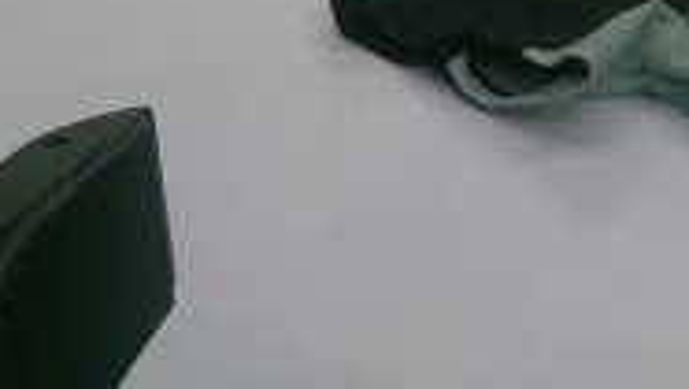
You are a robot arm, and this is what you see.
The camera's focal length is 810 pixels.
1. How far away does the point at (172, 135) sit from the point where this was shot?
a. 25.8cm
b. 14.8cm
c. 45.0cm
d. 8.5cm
a
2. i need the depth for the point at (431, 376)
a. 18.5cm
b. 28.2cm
a
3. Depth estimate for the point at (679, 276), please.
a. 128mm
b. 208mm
b
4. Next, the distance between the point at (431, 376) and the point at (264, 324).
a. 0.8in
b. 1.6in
b
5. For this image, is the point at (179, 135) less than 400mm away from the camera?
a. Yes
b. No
a
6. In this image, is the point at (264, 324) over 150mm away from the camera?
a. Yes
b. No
a
